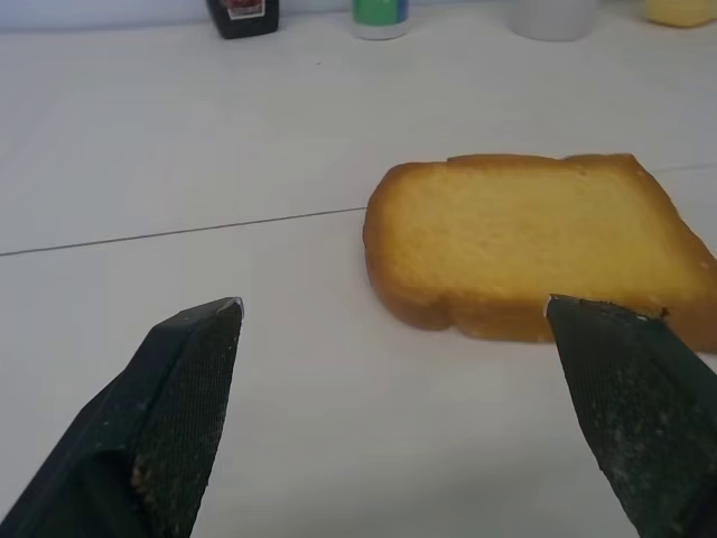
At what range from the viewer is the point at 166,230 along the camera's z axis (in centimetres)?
24.1

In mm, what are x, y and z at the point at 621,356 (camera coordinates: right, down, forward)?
(45, 14, 74)

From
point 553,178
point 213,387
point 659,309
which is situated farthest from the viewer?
point 553,178

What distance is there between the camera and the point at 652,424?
2.62 inches

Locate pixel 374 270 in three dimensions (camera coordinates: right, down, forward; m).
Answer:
(0.008, -0.001, 0.194)

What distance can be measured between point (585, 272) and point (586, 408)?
0.111 metres

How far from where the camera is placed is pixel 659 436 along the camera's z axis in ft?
0.214

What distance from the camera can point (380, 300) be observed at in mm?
196

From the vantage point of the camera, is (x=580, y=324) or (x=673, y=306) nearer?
(x=580, y=324)

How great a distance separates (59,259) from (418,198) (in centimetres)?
18.6

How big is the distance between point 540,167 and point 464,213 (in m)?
0.057

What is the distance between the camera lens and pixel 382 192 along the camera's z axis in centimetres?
22.6

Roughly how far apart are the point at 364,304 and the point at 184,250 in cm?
10.1

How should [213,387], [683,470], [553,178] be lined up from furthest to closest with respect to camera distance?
1. [553,178]
2. [213,387]
3. [683,470]

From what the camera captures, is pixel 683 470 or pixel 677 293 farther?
pixel 677 293

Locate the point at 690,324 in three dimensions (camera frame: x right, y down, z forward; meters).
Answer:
(0.132, 0.020, 0.173)

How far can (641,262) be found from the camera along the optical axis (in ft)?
0.604

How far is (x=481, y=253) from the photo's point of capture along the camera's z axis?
19.0 centimetres

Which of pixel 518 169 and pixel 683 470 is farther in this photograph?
pixel 518 169

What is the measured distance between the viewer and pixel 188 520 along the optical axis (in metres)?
0.070

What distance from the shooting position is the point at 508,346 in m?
0.177
